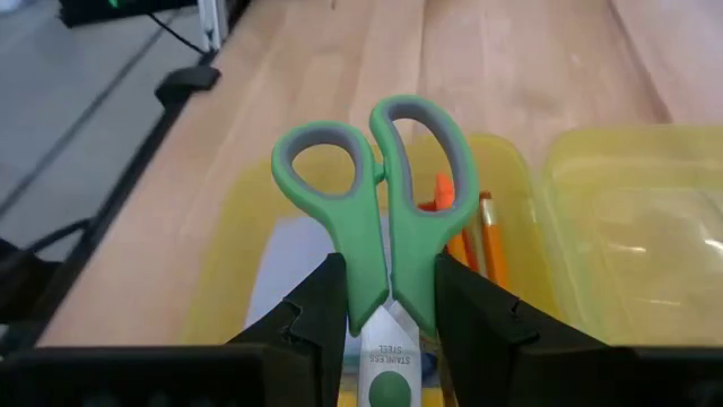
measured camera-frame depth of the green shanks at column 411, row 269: 11 cm.
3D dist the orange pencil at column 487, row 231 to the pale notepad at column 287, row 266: 10 cm.
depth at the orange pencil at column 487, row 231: 17 cm.
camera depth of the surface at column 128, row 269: 22 cm.
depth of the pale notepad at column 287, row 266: 18 cm.
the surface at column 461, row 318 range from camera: 8 cm.
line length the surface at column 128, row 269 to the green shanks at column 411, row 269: 19 cm.
